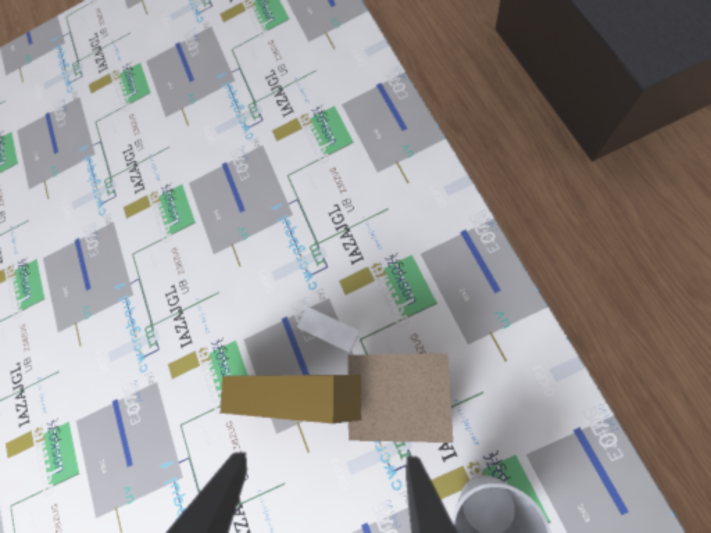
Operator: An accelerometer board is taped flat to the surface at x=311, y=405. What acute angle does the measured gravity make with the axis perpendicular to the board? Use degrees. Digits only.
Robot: 30
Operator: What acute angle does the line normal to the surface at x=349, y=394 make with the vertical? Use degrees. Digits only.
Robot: 60
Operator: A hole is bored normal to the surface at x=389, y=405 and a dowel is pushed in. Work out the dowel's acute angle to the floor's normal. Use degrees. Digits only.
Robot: 0
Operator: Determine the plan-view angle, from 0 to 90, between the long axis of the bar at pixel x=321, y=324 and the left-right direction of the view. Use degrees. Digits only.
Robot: 25
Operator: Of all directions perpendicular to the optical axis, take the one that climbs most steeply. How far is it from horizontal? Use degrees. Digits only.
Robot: 18
